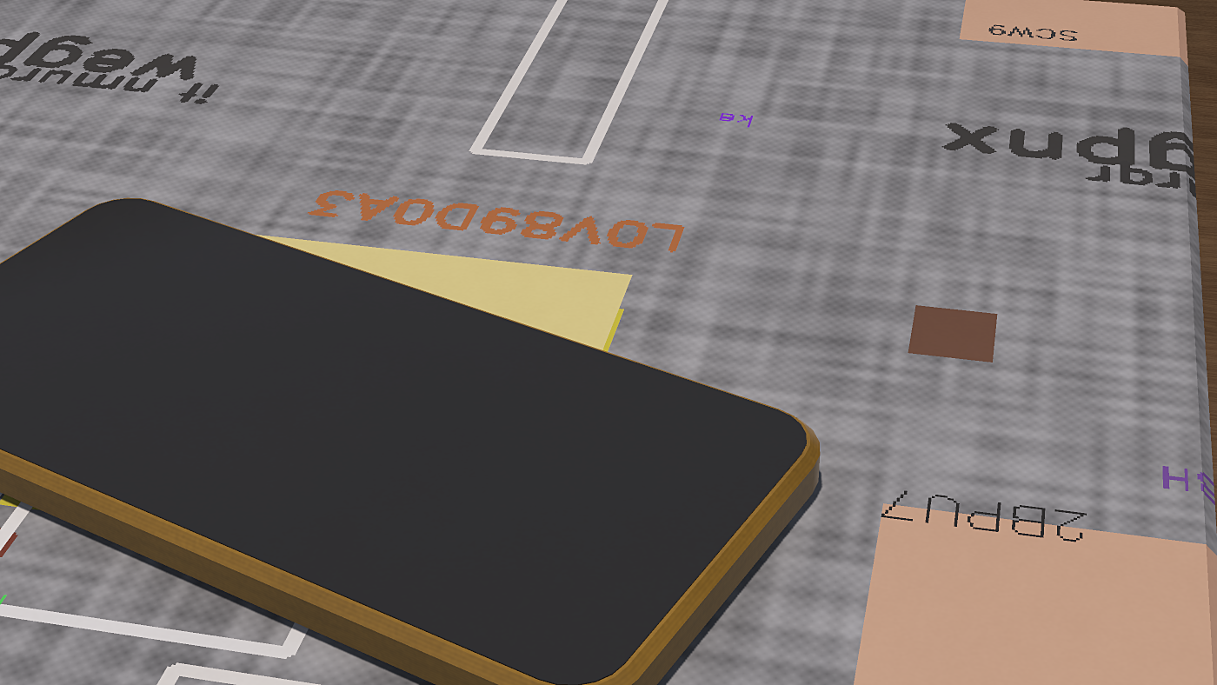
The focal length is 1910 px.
Guess how far the point at (951, 324) is from the lens.
Answer:
About 31.6 centimetres
So how far away from us is the point at (271, 548) in this picture?
Answer:
About 25.9 centimetres
What depth would a depth sensor at the camera report for the point at (558, 324)?
Answer:
About 31.8 centimetres
camera to the point at (47, 281) distance pls
Answer:
About 31.6 centimetres
